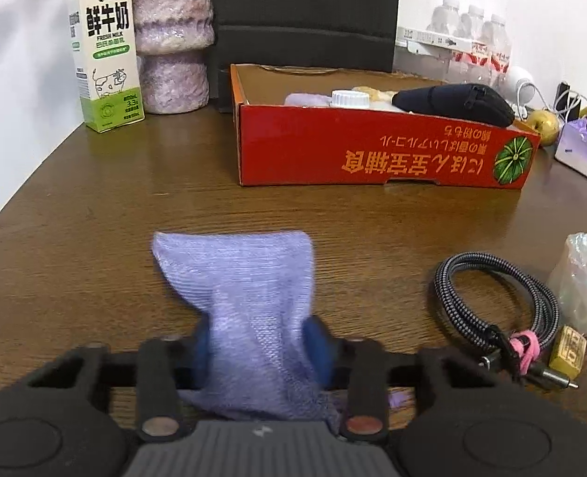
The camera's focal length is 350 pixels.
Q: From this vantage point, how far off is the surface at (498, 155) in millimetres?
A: 306
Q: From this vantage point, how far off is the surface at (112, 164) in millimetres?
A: 317
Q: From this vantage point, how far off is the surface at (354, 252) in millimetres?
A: 230
